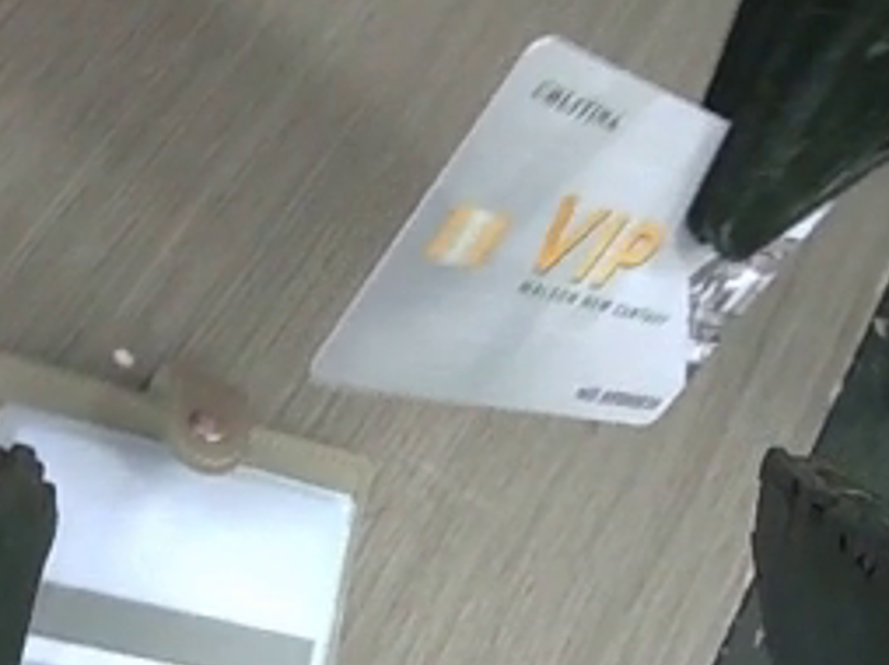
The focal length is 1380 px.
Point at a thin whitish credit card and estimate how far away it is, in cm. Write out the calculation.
Pixel: (547, 285)
Endpoints: (486, 403), (691, 106)
Apparent size = √((691 − 486)² + (403 − 106)²) = 361 px
Real size ≈ 5.2 cm
Depth = focal length × real size / apparent size = 1380 × 5.2 / 361 = 19.9 cm
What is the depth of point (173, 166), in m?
0.374
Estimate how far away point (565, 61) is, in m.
0.166
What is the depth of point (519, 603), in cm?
38.3
